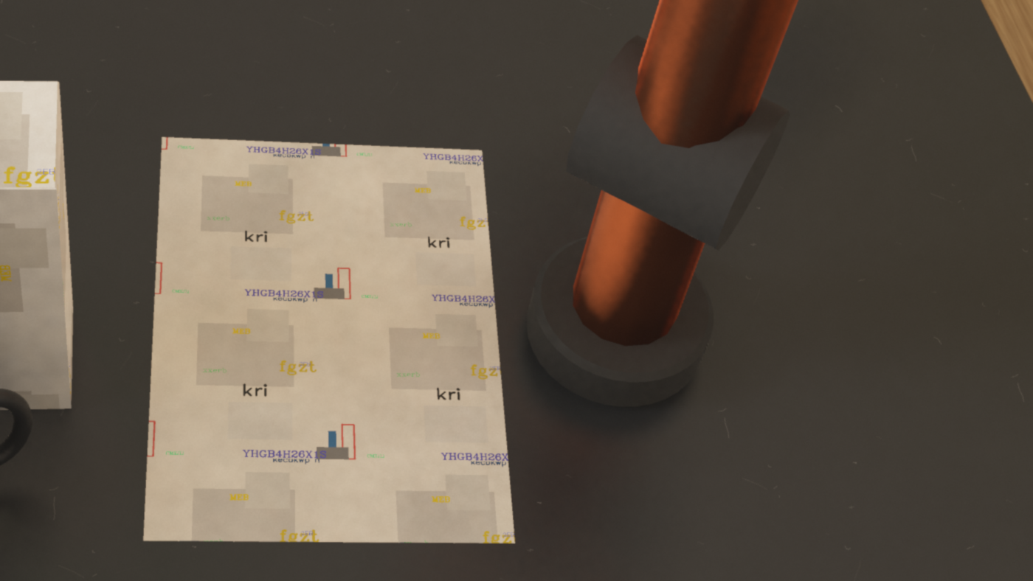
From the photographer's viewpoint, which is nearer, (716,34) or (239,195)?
(716,34)

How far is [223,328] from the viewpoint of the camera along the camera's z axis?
1.151m

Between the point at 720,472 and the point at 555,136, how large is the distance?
27.4 centimetres

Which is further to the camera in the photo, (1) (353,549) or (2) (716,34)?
(1) (353,549)

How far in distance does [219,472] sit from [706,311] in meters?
0.312

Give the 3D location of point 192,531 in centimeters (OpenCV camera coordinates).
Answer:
(-18.2, 13.6, 106.6)

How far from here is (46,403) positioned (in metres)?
1.094

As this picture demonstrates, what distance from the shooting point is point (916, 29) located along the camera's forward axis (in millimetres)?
1402

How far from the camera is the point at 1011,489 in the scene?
1.168 metres

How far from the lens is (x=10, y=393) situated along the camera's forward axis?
1.005 meters

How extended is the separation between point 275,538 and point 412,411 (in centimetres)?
11.9

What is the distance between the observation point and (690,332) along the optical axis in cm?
115.8

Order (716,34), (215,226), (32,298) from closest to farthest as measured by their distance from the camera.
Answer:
1. (716,34)
2. (32,298)
3. (215,226)

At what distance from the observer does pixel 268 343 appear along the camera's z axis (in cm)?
114.9

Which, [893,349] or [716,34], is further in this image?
[893,349]

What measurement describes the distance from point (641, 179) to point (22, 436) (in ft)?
1.196

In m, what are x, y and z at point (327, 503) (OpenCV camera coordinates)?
(-0.108, 0.122, 1.090)

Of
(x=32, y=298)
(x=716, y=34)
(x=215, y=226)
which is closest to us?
(x=716, y=34)

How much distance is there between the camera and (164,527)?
1.065m

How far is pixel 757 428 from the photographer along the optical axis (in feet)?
3.827

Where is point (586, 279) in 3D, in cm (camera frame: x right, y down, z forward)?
(4.1, -0.6, 112.8)

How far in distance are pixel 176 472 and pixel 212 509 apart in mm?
32

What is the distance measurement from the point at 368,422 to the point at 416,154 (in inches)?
8.42
